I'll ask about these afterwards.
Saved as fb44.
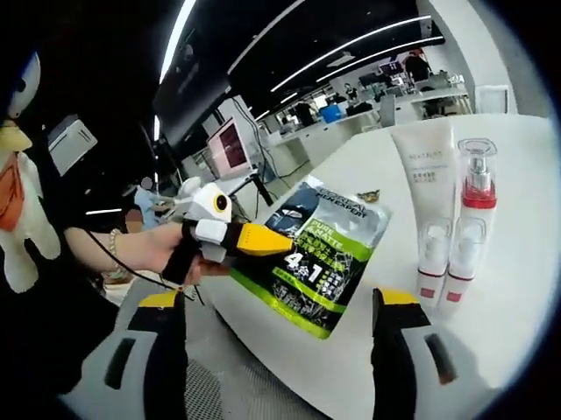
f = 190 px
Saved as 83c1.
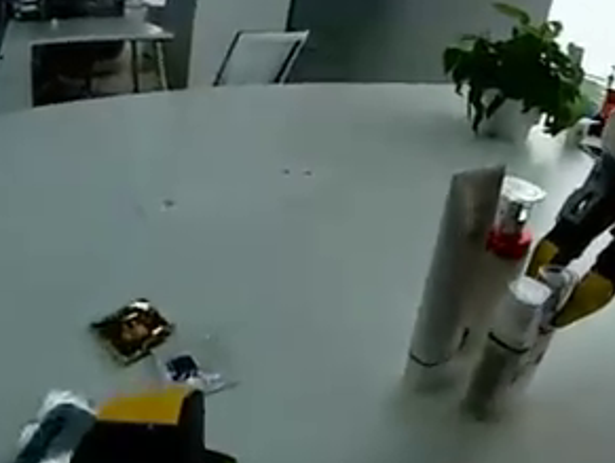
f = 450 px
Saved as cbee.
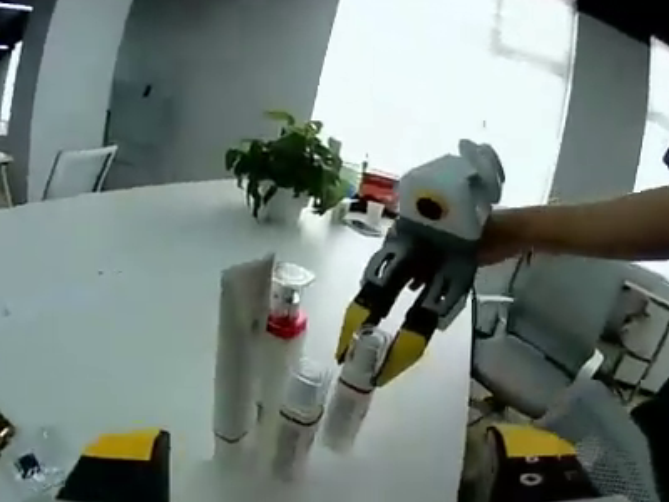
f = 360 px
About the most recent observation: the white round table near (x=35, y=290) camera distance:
15.9 in
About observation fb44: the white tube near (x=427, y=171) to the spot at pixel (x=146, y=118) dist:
159.8 in
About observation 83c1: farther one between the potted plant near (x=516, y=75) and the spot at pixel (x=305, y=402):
the potted plant near (x=516, y=75)
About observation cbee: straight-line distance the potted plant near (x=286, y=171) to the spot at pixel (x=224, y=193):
19.6 in
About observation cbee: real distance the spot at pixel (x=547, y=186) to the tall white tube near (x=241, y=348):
95.9 in
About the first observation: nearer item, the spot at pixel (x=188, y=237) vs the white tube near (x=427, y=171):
the white tube near (x=427, y=171)
